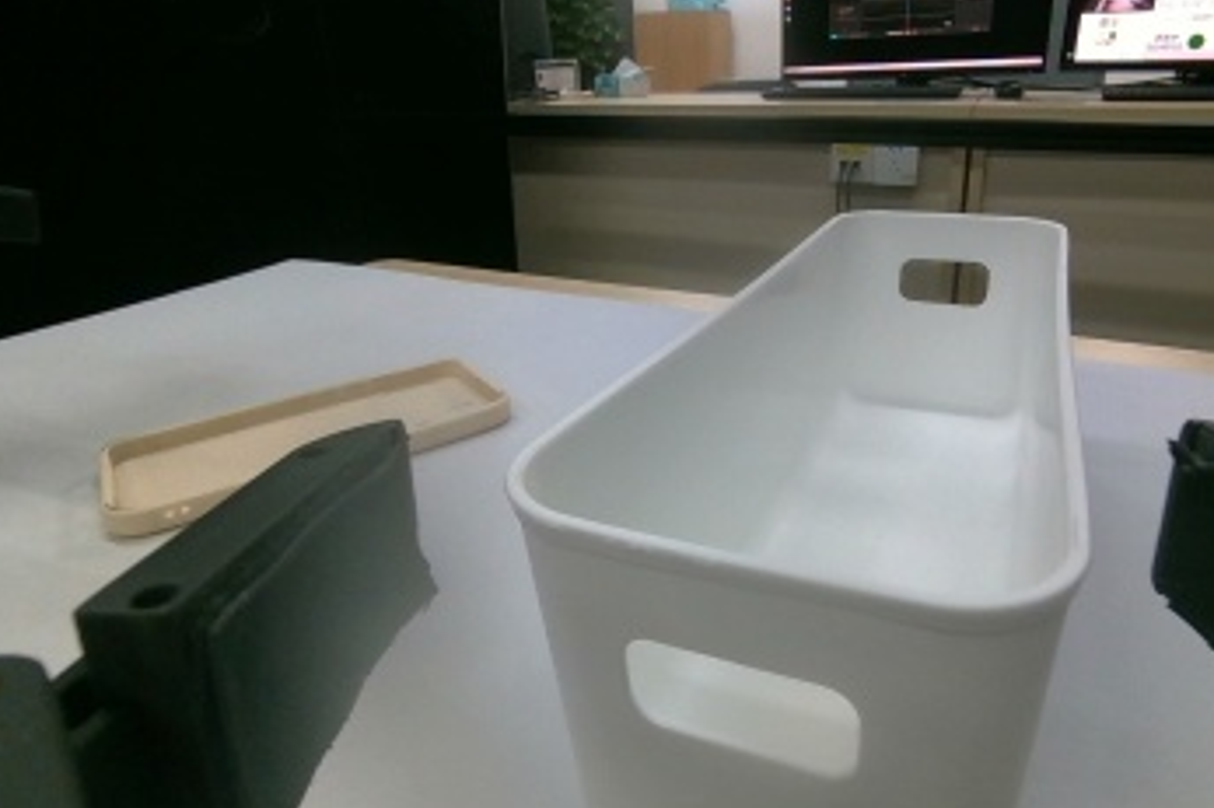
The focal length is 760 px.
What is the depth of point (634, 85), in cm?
204.1
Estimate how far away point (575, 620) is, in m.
0.134
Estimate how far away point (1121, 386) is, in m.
0.395
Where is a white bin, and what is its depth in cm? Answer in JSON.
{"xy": [802, 508], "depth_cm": 29.7}
